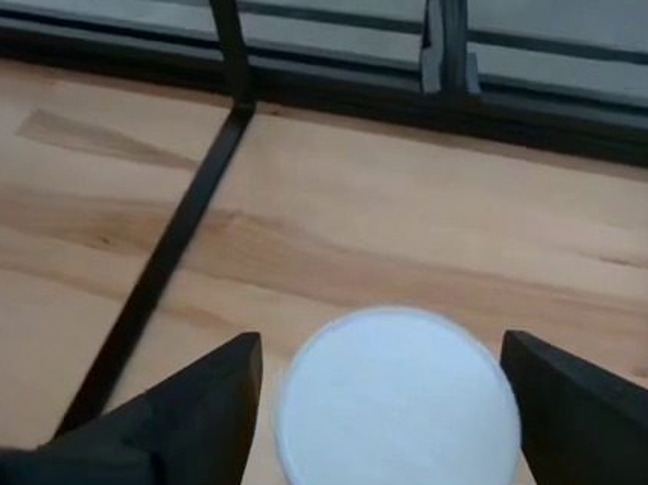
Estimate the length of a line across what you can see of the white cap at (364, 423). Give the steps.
Actual span ≈ 3.9 cm
Edges: (277, 423), (519, 423)
Apparent span = 519 - 277 = 242 px
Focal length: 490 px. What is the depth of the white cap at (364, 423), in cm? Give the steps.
Distance = focal length · actual span / apparent span = 490 · 3.9 / 242 = 7.9 cm
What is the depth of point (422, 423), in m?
0.08
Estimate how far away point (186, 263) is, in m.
0.19
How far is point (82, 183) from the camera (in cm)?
21.4
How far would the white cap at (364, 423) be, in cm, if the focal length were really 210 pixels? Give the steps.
Distance = focal length · actual span / apparent span = 210 · 3.9 / 242 = 3.4 cm
